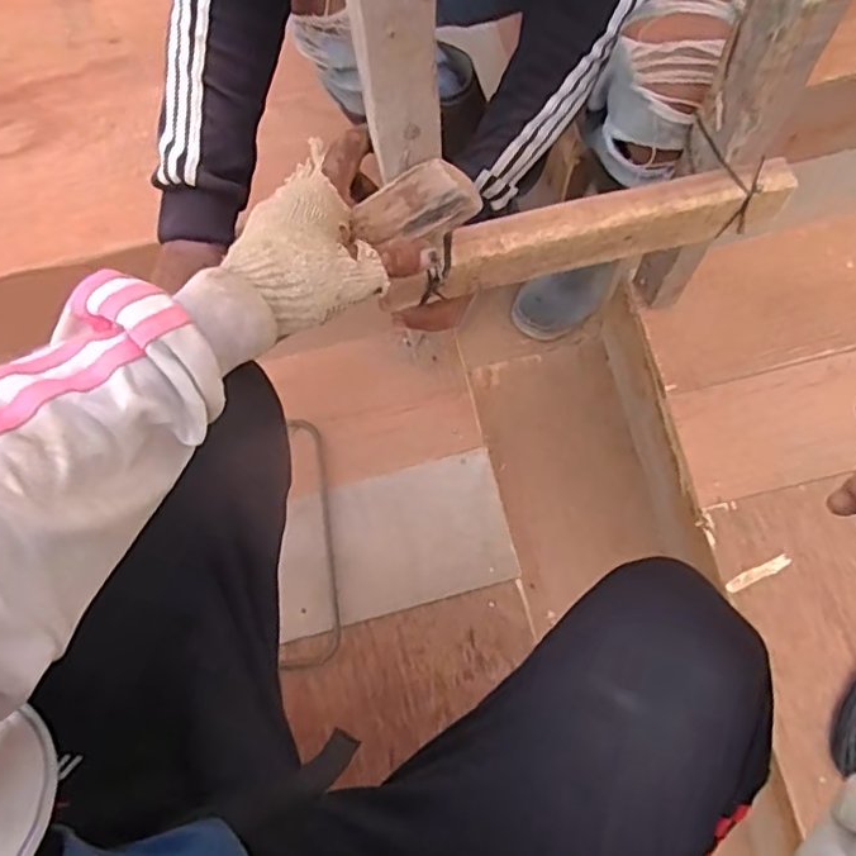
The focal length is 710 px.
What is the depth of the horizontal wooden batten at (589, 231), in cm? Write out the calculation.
Edges: (396, 280), (790, 193)
True size ≈ 30.6 cm
Size in the image = √((790 - 396)² + (280 - 193)²) = 403 px
Depth = focal length · true size / size in the image = 710 · 30.6 / 403 = 53.9 cm
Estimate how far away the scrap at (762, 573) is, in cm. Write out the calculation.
Edges: (725, 589), (791, 558)
True size ≈ 7.3 cm
Size in the image = √((791 - 725)² + (589 - 558)²) = 73 px
Depth = focal length · true size / size in the image = 710 · 7.3 / 73 = 71.0 cm
